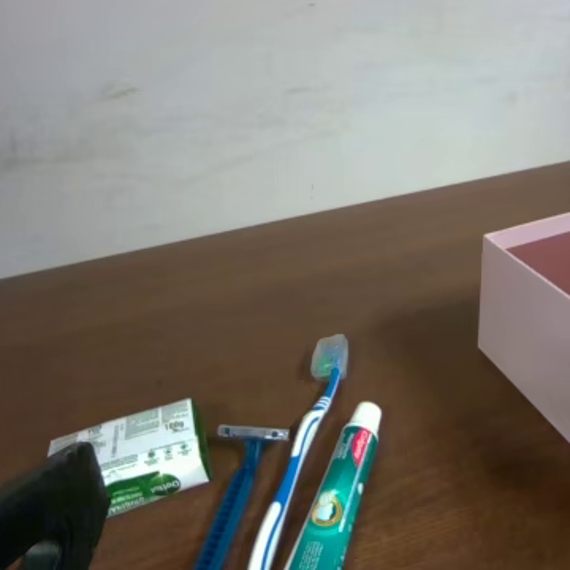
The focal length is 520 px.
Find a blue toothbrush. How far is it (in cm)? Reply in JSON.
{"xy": [298, 455], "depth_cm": 29.9}
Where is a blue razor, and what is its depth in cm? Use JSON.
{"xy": [236, 491], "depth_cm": 28.8}
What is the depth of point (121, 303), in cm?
49.3
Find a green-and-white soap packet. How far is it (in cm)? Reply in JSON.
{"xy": [141, 452], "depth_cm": 28.9}
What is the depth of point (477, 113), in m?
0.636
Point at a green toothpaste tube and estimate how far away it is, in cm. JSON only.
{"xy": [342, 482], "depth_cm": 27.1}
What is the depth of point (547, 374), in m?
0.309
